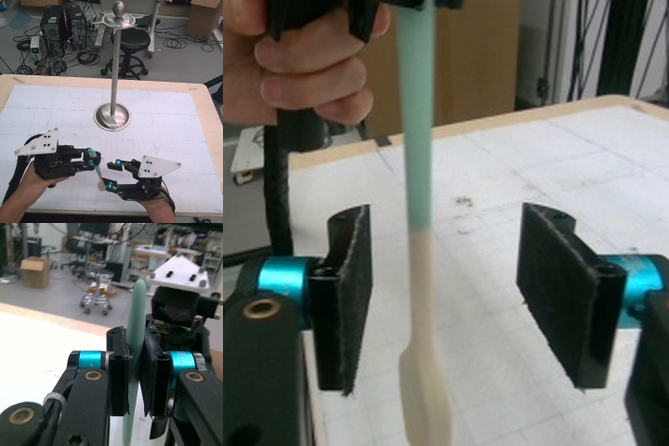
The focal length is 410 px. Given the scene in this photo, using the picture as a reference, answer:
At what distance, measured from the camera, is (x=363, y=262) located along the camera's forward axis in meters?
0.093

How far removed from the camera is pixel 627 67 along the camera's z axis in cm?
140.5

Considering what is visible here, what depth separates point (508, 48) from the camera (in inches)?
76.48

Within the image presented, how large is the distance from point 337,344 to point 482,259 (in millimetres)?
261

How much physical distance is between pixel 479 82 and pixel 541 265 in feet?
6.594

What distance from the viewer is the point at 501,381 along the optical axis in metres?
0.235

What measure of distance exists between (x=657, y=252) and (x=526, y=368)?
162mm

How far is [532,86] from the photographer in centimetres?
234.5

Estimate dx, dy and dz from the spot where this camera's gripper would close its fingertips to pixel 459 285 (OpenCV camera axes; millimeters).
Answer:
(12, 40, 193)

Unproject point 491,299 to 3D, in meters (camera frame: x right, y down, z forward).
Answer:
(0.031, 0.055, 0.291)

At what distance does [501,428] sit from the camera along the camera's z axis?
21.1cm

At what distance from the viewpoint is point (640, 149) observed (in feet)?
1.650

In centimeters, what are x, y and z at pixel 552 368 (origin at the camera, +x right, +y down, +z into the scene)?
(6.1, 8.5, 24.2)

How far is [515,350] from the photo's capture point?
9.97 inches

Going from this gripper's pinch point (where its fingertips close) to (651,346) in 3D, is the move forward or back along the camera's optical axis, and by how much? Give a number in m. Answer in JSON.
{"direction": "back", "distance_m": 0.044}

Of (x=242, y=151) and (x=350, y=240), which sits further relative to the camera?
(x=242, y=151)

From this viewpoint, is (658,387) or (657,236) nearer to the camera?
(658,387)

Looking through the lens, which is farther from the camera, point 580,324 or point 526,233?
point 526,233

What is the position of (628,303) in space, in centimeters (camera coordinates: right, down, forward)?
(3.4, 1.5, 8.0)

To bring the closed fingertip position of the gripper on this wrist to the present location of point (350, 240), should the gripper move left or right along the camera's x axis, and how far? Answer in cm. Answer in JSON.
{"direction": "left", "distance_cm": 1.8}

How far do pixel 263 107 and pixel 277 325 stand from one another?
7.88 inches

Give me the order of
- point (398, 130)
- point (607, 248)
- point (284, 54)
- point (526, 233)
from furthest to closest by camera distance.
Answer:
point (398, 130) → point (607, 248) → point (284, 54) → point (526, 233)

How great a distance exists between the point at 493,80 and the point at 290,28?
75.69 inches

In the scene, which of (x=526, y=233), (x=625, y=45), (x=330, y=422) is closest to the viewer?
(x=526, y=233)

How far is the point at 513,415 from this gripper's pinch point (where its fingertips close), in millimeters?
147

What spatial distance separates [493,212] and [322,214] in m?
0.171

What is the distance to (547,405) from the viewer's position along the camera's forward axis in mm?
222
